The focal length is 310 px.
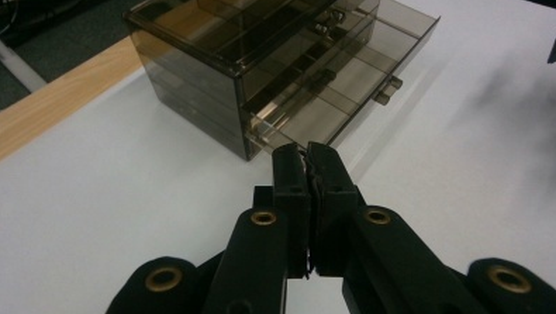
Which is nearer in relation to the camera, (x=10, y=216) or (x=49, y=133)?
(x=10, y=216)

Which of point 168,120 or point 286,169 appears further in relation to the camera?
point 168,120

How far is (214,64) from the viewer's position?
0.213m

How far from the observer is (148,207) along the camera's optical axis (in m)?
0.265

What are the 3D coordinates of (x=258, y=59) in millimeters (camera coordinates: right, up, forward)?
(-14, 69, 217)

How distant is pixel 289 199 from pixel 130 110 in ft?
0.993

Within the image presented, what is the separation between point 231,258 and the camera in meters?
0.061

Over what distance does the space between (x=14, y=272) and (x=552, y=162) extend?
47.4 centimetres

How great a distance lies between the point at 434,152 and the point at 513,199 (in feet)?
0.243

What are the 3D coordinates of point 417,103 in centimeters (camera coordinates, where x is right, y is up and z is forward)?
(14.9, 5.7, 32.9)

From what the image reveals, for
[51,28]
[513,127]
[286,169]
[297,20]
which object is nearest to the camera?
[286,169]

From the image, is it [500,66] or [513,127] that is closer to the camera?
[513,127]

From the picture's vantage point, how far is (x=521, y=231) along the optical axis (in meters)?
0.252

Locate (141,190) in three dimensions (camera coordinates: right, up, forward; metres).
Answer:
(-0.124, -0.031, 0.274)

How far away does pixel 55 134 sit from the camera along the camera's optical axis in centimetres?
31.1

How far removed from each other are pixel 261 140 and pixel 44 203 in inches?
8.02

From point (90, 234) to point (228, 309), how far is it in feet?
0.835

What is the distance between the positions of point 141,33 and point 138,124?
0.101m

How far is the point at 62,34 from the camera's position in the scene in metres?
1.406

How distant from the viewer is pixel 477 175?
0.281m

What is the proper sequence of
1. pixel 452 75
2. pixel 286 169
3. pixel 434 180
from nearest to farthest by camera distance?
pixel 286 169, pixel 434 180, pixel 452 75

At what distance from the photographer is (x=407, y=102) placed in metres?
0.330

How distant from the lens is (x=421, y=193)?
27.1 centimetres
